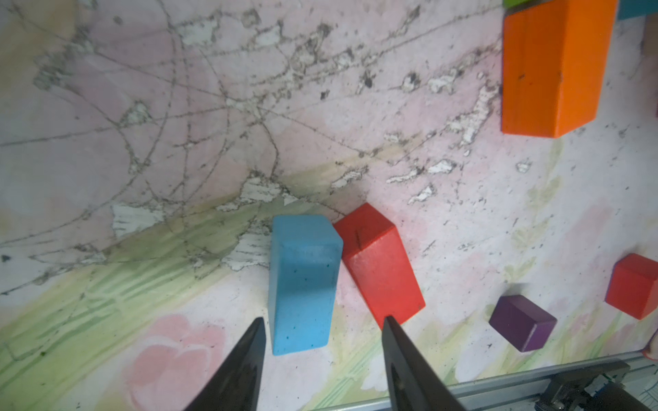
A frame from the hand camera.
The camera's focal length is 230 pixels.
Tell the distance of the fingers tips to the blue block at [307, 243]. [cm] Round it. 3 cm
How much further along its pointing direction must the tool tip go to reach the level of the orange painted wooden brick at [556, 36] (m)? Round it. 0.06 m
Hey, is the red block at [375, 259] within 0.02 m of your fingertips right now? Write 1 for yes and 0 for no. 0
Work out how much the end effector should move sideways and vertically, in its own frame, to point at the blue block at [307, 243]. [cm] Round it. left by 1 cm and up by 3 cm
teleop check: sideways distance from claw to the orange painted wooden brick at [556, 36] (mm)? right by 105 mm
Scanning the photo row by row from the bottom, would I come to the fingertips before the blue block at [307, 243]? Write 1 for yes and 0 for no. 1
